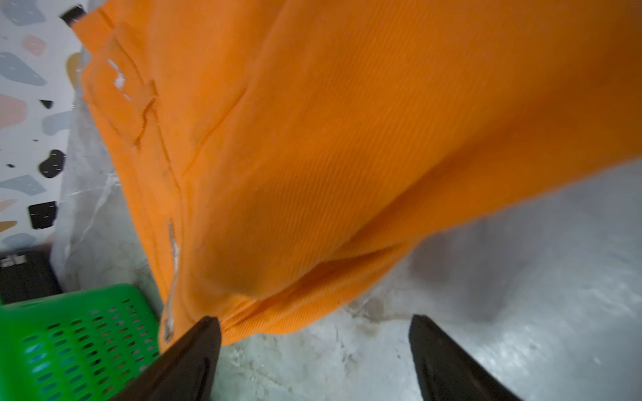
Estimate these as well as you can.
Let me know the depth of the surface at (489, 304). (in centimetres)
9.8 centimetres
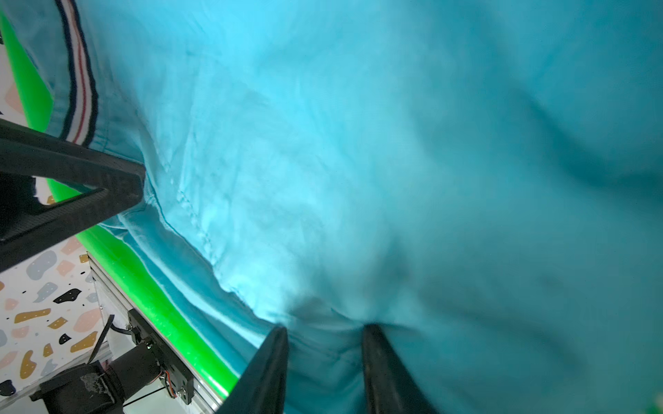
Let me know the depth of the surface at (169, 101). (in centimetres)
11.1 centimetres
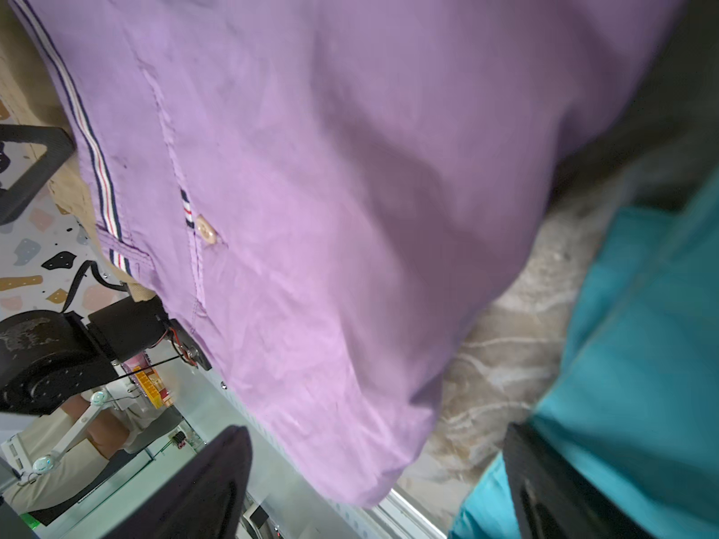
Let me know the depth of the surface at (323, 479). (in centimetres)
14.8 centimetres
